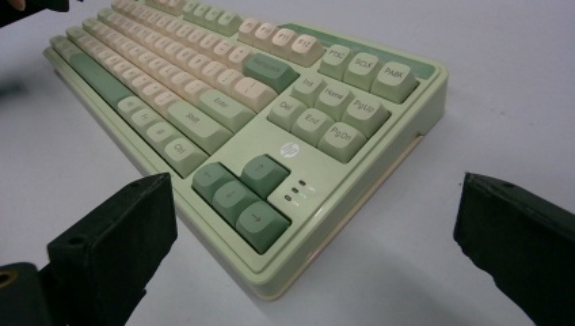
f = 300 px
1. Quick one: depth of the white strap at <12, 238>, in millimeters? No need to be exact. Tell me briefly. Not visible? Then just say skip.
skip
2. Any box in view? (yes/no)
no
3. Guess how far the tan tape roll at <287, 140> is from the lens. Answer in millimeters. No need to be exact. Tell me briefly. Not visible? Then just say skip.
skip
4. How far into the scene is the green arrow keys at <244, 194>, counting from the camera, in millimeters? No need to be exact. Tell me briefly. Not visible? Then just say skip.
The depth of the green arrow keys at <244, 194> is 135 mm.
